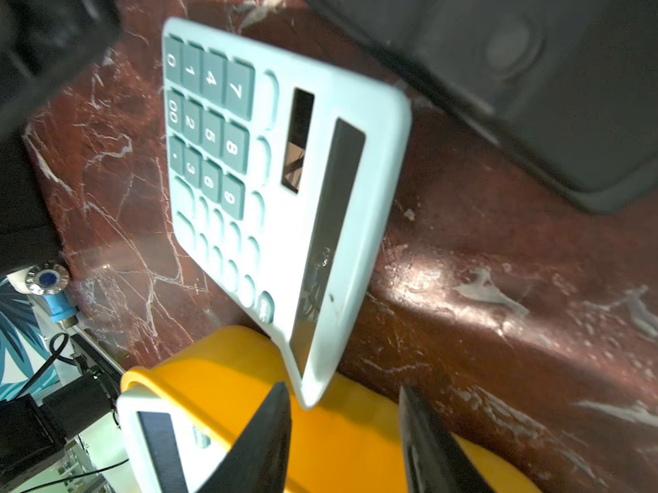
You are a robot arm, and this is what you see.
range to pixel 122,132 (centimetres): 20.8
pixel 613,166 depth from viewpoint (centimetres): 6.4
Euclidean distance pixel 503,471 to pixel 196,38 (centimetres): 21.5
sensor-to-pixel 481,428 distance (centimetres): 12.6
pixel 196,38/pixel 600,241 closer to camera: pixel 600,241
